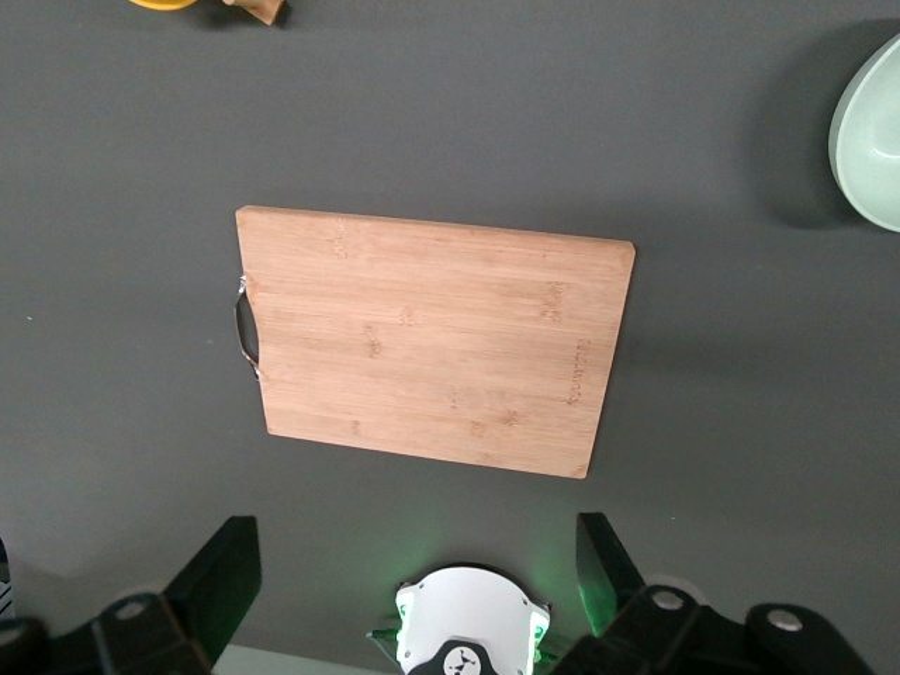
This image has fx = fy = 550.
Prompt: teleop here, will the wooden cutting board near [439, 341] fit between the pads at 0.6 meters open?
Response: yes

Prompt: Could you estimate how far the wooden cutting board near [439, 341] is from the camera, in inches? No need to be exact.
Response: Somewhere near 19 inches.

